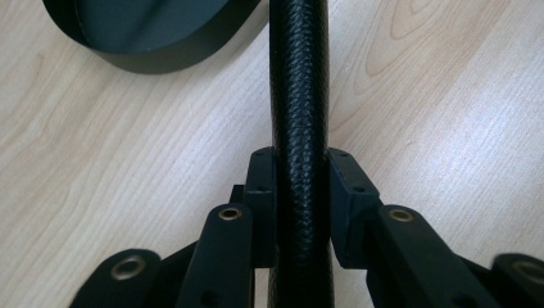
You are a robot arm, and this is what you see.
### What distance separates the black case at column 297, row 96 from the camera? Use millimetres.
96 millimetres

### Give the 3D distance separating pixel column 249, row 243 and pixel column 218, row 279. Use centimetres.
1.2 centimetres

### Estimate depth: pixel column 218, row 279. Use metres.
0.051 metres

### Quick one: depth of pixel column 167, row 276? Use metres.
0.061 metres

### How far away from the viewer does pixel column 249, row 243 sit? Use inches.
2.4 inches

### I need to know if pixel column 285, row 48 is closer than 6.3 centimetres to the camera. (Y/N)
N

